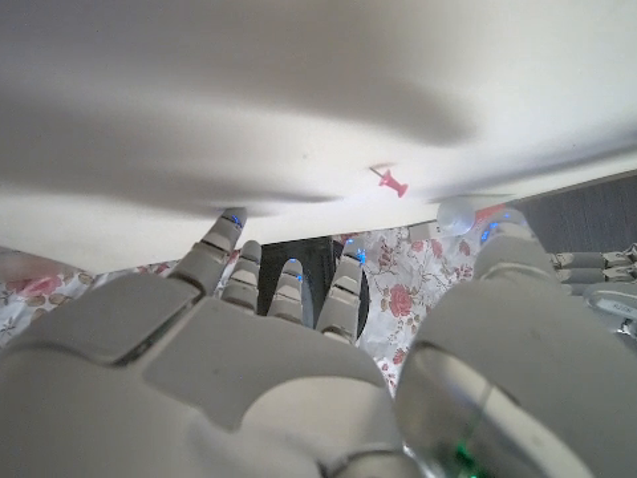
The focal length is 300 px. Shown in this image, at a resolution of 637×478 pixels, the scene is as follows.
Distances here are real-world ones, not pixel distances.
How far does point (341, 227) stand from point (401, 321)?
17.94 inches

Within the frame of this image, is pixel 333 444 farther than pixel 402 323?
No

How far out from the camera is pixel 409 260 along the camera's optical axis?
0.888 meters

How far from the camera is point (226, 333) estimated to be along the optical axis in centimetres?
6.4

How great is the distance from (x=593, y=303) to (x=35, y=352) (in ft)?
1.024

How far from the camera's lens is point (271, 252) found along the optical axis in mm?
440

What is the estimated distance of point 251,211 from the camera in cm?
20.2

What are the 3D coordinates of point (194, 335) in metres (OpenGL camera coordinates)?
(-0.027, -0.019, -0.062)

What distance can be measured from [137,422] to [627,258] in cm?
33.8

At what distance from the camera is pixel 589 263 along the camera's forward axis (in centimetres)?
25.1

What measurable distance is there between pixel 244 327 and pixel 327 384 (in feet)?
0.071

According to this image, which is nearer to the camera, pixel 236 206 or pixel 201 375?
pixel 201 375

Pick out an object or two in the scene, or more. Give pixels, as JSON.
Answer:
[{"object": "small pink pin", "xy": [388, 179]}]

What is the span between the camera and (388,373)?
0.727 meters

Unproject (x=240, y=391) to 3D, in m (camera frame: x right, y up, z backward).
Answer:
(-0.015, -0.027, -0.055)

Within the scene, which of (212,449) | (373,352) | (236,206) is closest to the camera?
(212,449)

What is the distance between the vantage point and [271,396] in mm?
56

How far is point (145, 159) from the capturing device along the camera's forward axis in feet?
0.319
